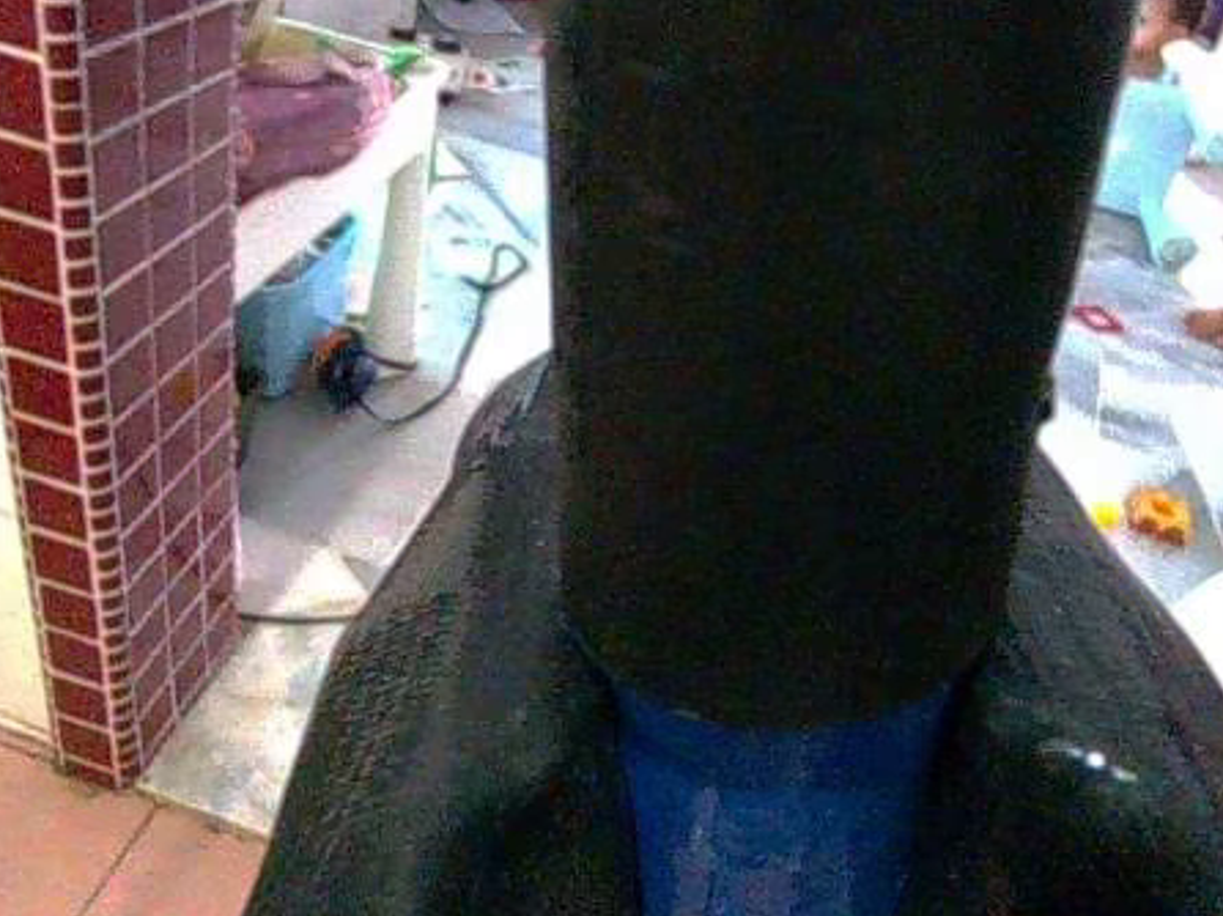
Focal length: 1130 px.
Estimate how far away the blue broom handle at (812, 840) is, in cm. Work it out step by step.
Physical span ~ 1.6 cm
Opposite edges: (639, 836), (907, 843)
Span in the image = sqrt((907 - 639)**2 + (843 - 836)**2) = 268 px
Distance = focal length * physical span / span in the image = 1130 * 1.6 / 268 = 6.7 cm
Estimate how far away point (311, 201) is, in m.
1.012
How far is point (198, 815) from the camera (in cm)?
91.3
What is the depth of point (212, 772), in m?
0.947
